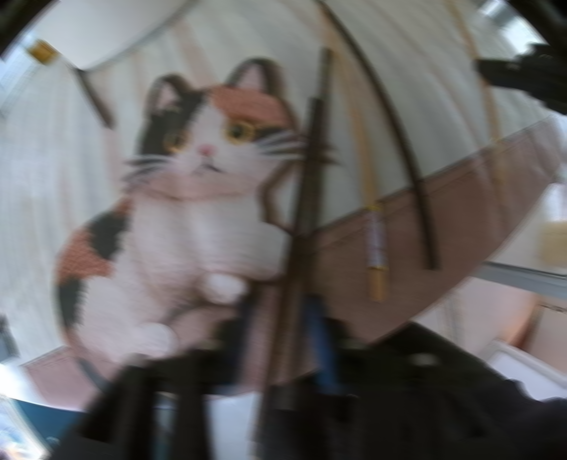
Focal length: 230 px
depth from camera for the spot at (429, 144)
15.9 centimeters.

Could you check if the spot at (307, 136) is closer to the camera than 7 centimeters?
No.

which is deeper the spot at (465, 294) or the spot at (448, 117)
The spot at (465, 294).

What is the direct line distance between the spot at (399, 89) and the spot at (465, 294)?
93.7 centimeters.

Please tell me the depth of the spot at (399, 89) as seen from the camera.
16.4 centimeters.

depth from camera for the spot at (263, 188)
15.1 centimeters.

